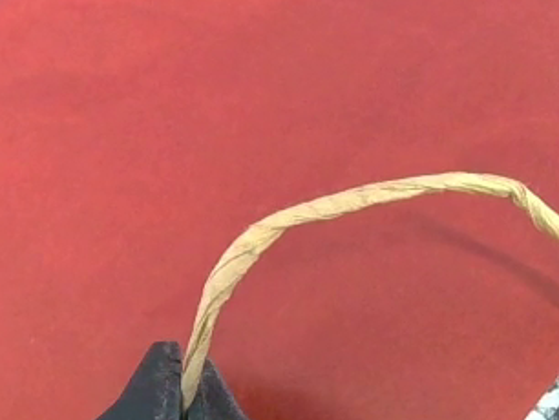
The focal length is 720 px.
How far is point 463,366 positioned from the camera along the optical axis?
0.172 metres

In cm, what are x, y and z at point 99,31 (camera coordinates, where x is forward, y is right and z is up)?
(24.7, -6.2, 6.1)

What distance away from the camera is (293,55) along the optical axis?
229 mm

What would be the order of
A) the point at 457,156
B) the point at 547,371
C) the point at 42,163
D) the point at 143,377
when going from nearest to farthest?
1. the point at 143,377
2. the point at 547,371
3. the point at 457,156
4. the point at 42,163

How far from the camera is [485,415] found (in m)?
0.168

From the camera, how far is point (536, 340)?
173 mm

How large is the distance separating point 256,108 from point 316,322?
7.4cm

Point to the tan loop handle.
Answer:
[391,190]

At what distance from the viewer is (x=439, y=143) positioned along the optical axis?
20.7 centimetres

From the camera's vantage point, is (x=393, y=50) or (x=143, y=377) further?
(x=393, y=50)

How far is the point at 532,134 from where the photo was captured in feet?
0.664

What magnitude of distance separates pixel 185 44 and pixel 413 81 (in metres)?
0.074

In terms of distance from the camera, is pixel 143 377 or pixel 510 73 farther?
pixel 510 73

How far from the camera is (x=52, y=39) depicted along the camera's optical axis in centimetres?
25.0

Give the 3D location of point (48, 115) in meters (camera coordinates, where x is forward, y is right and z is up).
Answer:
(0.239, -0.079, 0.032)

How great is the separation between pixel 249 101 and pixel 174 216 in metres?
0.043

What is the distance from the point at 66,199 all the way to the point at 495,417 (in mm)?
142

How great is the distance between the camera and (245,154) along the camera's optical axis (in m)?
0.218
